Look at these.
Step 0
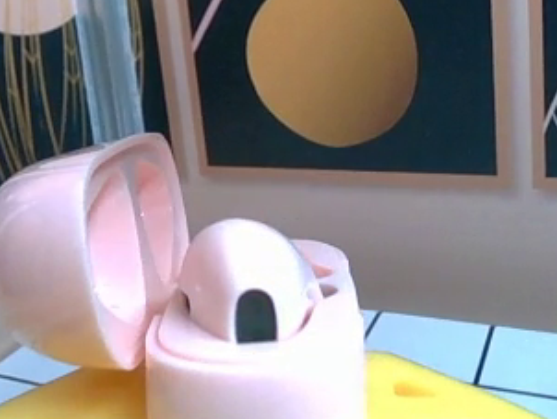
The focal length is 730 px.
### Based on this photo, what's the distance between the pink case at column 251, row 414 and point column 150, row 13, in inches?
29.9 in

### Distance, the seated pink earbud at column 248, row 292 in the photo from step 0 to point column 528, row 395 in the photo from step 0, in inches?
21.1 in

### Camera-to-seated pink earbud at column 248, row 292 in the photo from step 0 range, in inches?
2.5 in

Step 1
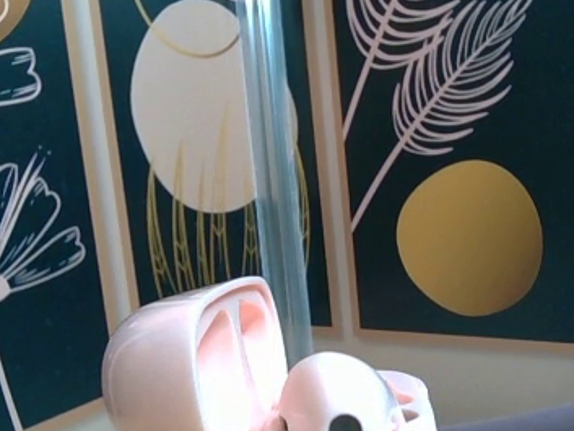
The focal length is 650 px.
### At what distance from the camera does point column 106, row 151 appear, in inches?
26.5 in

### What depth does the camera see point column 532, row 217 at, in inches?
26.8 in

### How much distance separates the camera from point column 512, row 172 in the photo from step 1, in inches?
27.1 in

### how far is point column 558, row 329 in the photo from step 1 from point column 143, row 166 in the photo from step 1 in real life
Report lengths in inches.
19.0 in

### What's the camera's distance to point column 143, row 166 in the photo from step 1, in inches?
27.9 in

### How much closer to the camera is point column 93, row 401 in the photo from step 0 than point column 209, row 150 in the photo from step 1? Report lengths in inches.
28.3 in

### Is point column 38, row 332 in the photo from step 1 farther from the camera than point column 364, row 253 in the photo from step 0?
no

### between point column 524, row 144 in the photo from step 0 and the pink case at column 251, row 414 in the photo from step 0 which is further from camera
point column 524, row 144 in the photo from step 0

